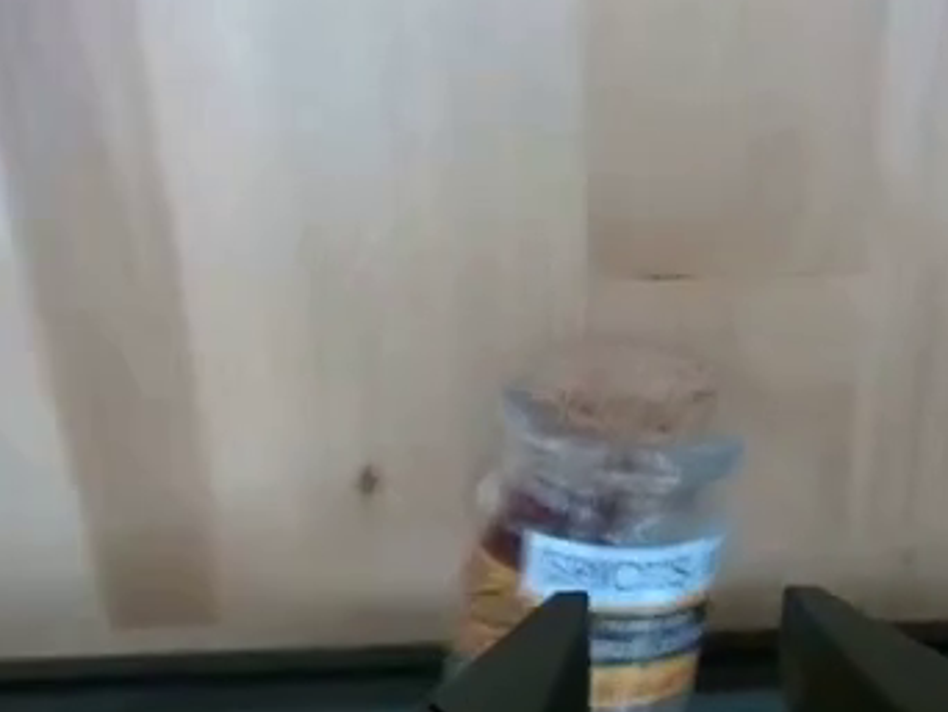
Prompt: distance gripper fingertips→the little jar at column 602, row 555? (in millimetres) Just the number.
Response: 25

